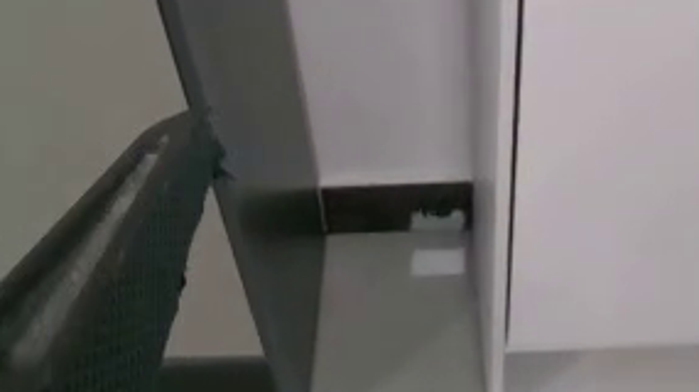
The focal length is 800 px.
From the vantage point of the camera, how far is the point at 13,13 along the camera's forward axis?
1.378 ft

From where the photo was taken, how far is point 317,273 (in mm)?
781

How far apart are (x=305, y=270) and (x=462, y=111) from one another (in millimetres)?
215

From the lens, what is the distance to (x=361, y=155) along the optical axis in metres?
0.819

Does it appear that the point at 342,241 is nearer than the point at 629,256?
No

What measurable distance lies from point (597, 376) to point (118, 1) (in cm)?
48.7

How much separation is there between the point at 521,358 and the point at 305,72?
0.326 m

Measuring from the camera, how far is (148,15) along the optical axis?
415 millimetres

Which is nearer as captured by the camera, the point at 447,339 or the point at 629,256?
the point at 629,256

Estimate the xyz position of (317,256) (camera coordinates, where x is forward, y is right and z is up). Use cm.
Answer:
(78.7, -2.7, -5.8)

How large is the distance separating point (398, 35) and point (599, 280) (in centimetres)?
29.8

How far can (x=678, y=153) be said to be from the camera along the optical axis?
46.0 cm

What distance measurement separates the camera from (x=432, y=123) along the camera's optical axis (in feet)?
2.580

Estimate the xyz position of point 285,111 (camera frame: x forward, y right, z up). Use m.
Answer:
(0.679, -0.050, 0.071)

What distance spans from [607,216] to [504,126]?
104 millimetres

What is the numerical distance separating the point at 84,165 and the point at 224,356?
0.658 ft

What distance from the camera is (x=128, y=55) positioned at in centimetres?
43.3

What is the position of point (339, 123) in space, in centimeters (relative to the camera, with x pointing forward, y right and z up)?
(79.4, -0.7, 7.1)

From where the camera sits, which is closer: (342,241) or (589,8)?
(589,8)

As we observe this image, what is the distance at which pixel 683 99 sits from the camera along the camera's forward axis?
43.2 cm

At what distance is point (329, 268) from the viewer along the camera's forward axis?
80.4 centimetres
